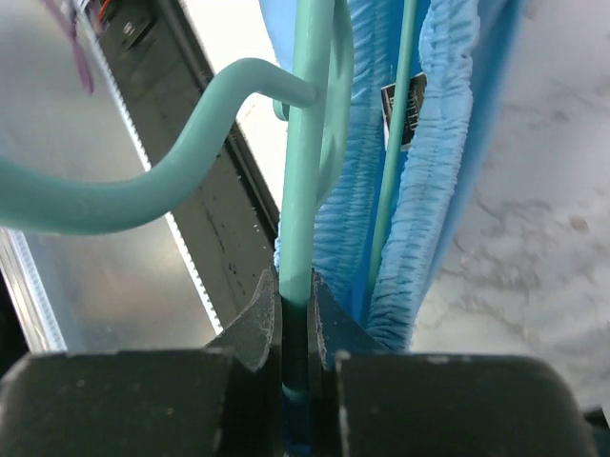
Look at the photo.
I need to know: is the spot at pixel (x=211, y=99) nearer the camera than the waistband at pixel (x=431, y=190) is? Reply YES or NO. YES.
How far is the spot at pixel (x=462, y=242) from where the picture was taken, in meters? 0.313 meters.
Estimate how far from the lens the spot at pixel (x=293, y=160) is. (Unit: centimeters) 10.8 centimeters.
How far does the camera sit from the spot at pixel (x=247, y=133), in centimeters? 40.5 centimeters.
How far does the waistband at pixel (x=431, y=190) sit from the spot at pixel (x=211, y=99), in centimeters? 10.3 centimeters.
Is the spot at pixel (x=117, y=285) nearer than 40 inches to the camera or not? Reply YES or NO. YES.
